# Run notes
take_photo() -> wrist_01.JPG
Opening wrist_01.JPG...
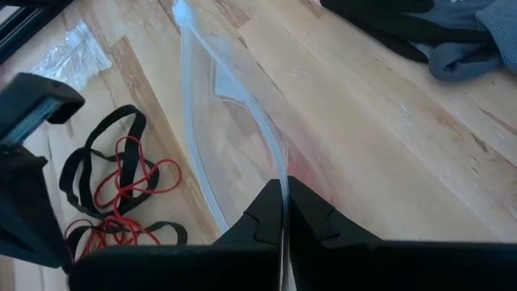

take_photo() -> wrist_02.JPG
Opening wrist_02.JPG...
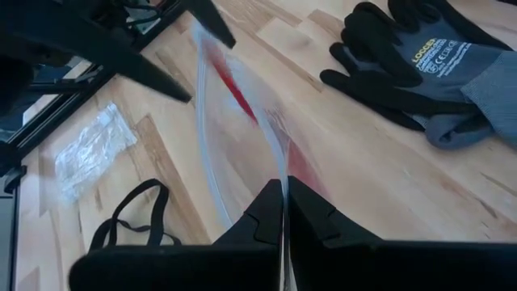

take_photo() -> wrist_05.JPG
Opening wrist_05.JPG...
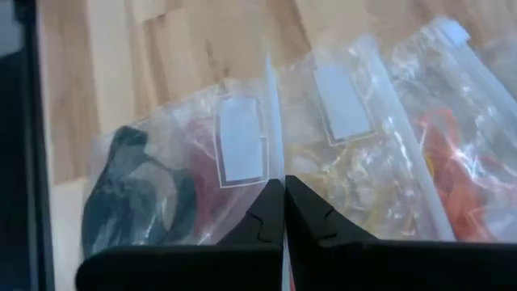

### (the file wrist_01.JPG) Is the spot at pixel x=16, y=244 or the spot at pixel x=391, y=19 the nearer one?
The spot at pixel x=16, y=244

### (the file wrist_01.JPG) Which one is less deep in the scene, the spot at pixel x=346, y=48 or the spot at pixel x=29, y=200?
The spot at pixel x=29, y=200

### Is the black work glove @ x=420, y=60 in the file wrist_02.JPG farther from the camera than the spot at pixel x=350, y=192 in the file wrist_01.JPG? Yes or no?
Yes

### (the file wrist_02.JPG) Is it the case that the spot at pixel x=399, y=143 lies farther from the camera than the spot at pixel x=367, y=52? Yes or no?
No

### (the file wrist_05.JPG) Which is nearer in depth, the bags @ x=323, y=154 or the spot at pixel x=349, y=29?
The bags @ x=323, y=154

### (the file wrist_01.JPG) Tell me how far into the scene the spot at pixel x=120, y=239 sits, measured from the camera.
0.282 m

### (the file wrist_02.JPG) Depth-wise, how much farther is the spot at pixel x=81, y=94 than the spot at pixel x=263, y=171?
0.255 m

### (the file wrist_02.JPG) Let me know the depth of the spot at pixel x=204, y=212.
0.316 m

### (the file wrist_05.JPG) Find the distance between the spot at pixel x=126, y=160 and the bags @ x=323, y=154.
0.141 m

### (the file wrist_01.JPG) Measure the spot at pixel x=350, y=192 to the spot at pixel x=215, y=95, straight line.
0.178 m

